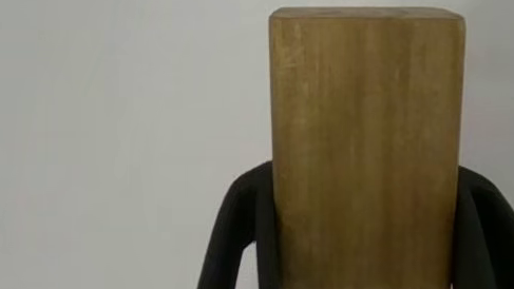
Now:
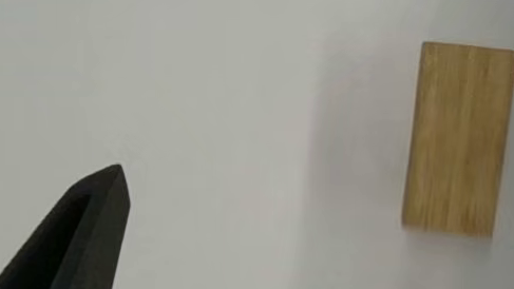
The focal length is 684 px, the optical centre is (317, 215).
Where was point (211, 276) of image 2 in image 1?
out of view
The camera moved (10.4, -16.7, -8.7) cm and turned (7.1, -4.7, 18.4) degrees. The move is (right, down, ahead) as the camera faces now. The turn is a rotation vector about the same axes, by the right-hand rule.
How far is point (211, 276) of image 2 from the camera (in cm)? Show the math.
Match in image 1: out of view, so can't triangulate
Depth: about 26.3 cm
